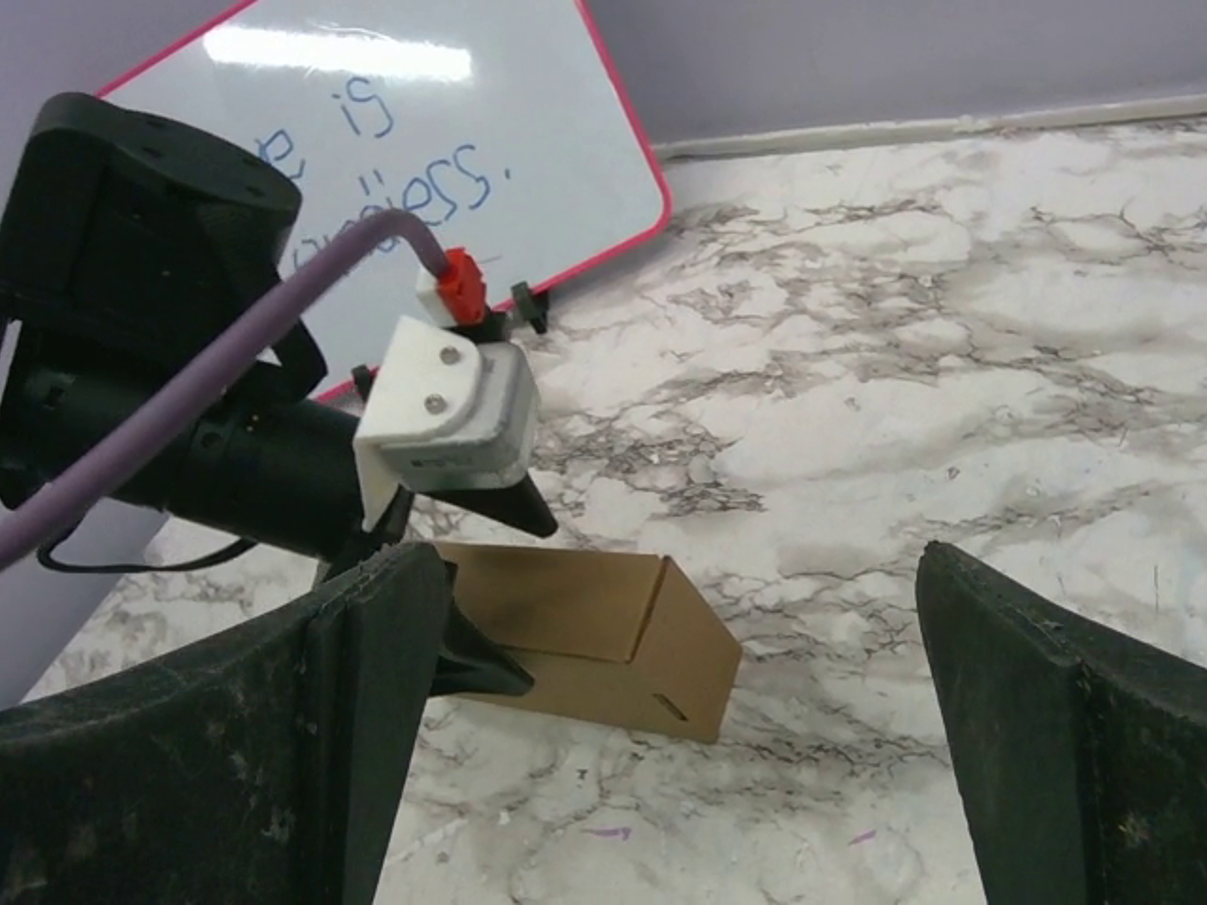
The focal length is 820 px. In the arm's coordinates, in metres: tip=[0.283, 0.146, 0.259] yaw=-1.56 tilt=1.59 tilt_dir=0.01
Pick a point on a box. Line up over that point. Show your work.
Box: pixel (604, 621)
Going straight down, the gripper lands at: (931, 888)
Offset right in the picture: about -0.101 m
Offset up in the picture: about 0.089 m
Picture right, in the arm's axes = (cos(yaw), sin(yaw)) = (cos(-1.56), sin(-1.56)) = (0.011, -1.000)
Picture up, in the arm's axes = (-sin(yaw), cos(yaw)) = (1.000, 0.011)
Move = offset right * picture right + offset up * picture up = -0.101 * (0.011, -1.000) + 0.089 * (1.000, 0.011) = (0.088, 0.102) m
Target = tip + move = (0.283, 0.146) + (0.088, 0.102) = (0.371, 0.248) m
Distance to move = sqrt(0.088^2 + 0.102^2) = 0.135 m
Already lined up (within 0.02 m)? 0.135 >= 0.02, so no
